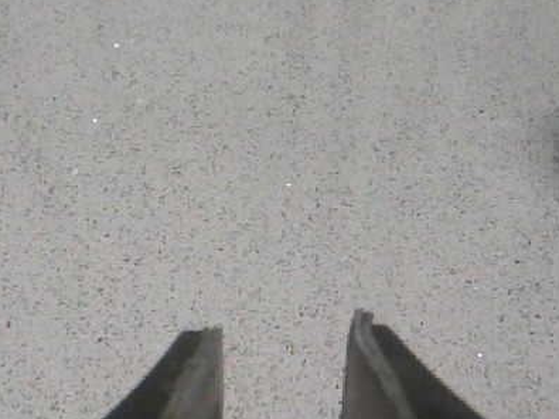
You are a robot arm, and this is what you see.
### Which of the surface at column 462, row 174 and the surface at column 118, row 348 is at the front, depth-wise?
The surface at column 118, row 348.

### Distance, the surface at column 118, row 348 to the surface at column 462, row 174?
~224 millimeters.

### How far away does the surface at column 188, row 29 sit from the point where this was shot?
~507 millimeters.

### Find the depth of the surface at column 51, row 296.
~368 millimeters.

